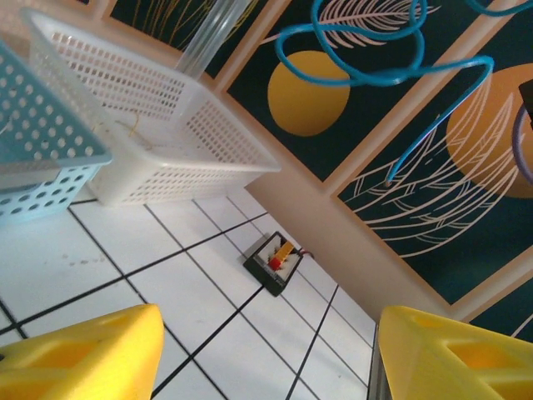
fingers to the blue basket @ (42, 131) forward along the gripper's axis (cm): 25.0
lateral correction for the blue basket (cm; count right as positive): -22.3
